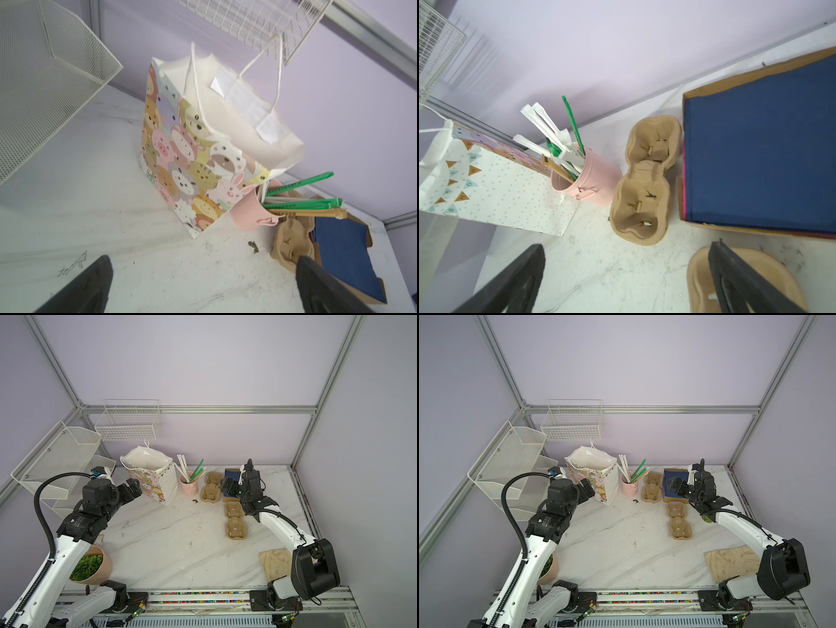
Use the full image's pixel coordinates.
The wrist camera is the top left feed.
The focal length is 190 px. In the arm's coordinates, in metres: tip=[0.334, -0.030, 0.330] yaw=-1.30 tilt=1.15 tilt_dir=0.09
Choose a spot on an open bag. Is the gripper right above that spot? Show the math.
Open bag: at (196, 159)
Spot straight below the gripper: (136, 300)
Gap right in the picture ≈ 0.027 m
Gap up in the picture ≈ 0.145 m
Picture right, in the arm's axes = (cos(yaw), sin(yaw)) = (cos(-1.30), sin(-1.30)) = (0.267, -0.964)
Picture up, in the arm's axes = (-sin(yaw), cos(yaw)) = (0.964, 0.267)
Move = gap right × picture right + gap up × picture up = 0.027 × (0.267, -0.964) + 0.145 × (0.964, 0.267) = (0.147, 0.013) m
New position = tip + move = (0.334, -0.030) + (0.147, 0.013) = (0.481, -0.017) m
Length of the move = √(0.147² + 0.013²) = 0.148 m
Lined up (within 0.02 m)? 0.148 ≥ 0.02, so no
